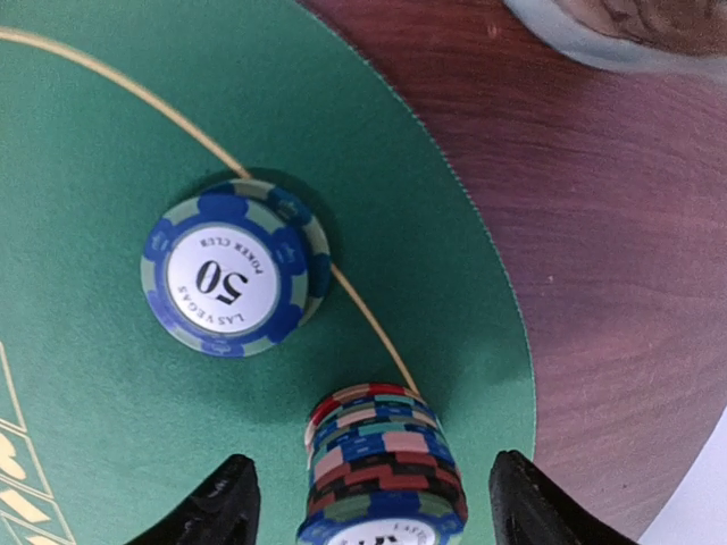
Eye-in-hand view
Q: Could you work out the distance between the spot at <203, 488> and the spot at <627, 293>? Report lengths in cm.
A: 13.8
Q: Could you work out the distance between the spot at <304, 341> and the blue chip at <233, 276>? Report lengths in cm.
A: 2.7
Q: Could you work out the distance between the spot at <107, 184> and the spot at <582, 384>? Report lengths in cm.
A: 16.1
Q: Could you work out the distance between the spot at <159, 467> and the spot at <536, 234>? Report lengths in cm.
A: 14.2
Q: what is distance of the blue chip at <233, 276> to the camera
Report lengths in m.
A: 0.082
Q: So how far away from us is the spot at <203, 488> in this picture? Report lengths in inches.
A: 2.8
